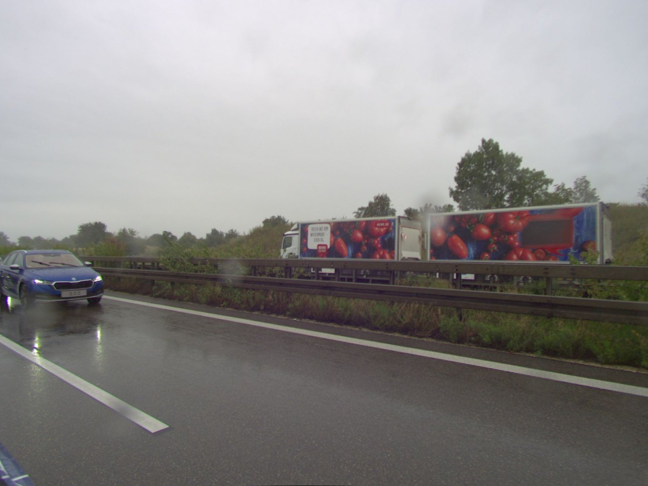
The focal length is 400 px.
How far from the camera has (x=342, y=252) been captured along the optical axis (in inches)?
957

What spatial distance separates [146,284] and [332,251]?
42.1 feet

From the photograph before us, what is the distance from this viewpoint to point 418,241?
21234 mm

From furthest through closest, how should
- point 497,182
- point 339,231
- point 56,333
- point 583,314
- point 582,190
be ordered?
point 497,182, point 582,190, point 339,231, point 56,333, point 583,314

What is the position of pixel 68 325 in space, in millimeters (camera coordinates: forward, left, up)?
(9980, 6472, -2035)

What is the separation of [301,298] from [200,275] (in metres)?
3.80

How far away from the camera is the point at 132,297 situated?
40.6ft

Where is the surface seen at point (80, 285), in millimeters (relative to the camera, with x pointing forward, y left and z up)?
(10279, 6336, -1074)

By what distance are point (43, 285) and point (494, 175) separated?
4977cm

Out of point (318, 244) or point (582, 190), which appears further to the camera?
point (582, 190)

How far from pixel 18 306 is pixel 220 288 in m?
5.02

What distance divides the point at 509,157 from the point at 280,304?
47974 millimetres

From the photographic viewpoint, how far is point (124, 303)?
11179 millimetres

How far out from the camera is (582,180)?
34.7m

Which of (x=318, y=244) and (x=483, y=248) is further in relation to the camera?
(x=318, y=244)

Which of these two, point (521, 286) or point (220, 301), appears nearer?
point (521, 286)

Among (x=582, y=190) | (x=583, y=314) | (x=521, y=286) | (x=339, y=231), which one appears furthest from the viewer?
(x=582, y=190)

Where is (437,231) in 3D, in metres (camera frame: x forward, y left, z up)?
(21.19, -5.86, 0.58)

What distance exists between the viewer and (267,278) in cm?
1149

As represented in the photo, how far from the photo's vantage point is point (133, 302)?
11289 millimetres

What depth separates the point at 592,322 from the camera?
5668 millimetres

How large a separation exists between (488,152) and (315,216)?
35.4 m

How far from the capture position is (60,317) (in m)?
9.76
